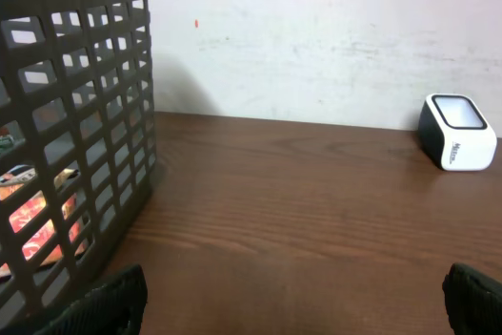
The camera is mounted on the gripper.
Q: What's the horizontal offset of the grey basket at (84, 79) from the tool tip in this view?
A: Left by 148 mm.
Q: Would a 200 mm advance of the TCP along its approach vector fall short of the grey basket?
A: No.
Q: Up or down, going by the wrist camera, to point the end effector at the grey basket?
A: Up.
